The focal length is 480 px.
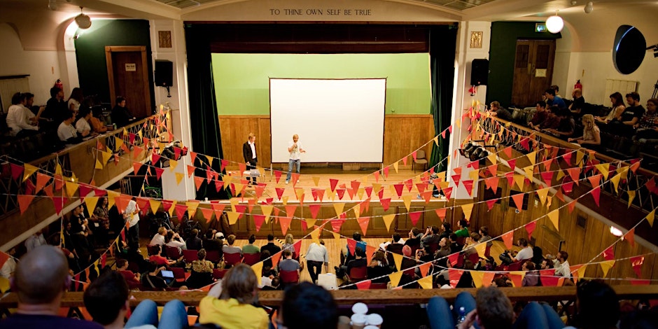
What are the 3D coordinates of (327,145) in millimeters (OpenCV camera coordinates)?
(-48, -528, 13164)

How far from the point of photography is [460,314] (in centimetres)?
250

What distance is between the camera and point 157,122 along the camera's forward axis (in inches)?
394

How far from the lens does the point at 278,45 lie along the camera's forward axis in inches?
431

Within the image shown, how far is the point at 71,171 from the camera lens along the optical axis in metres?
6.82

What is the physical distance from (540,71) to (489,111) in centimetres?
329

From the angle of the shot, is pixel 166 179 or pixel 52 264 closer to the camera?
pixel 52 264

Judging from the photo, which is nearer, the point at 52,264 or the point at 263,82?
the point at 52,264

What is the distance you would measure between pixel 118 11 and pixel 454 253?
6.72 meters

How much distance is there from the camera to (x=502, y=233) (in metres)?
10.8

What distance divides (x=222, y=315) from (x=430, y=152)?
1210 cm

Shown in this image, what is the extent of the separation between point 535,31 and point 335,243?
7.32m

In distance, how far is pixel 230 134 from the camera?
13594 mm

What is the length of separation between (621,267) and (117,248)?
8218 millimetres

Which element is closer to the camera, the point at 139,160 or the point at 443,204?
the point at 139,160

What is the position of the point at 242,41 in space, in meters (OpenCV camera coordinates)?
(-1.97, -2.79, 10.91)

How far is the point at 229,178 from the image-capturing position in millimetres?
9820

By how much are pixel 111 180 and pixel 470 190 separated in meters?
6.08

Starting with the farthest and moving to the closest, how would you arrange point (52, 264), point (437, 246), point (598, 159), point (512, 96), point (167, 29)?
1. point (512, 96)
2. point (167, 29)
3. point (437, 246)
4. point (598, 159)
5. point (52, 264)

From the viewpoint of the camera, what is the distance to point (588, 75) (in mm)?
11117

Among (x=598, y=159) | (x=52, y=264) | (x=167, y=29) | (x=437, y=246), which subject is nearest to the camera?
(x=52, y=264)

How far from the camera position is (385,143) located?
13750mm

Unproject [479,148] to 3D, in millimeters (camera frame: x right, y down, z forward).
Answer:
(2923, -307, 9336)
